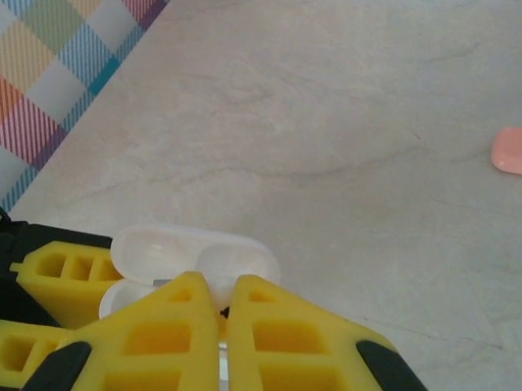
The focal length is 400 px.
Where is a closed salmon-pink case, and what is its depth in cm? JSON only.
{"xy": [521, 152], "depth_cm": 35.0}
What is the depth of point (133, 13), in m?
0.801
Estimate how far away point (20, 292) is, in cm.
15.0
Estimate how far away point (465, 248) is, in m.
0.344
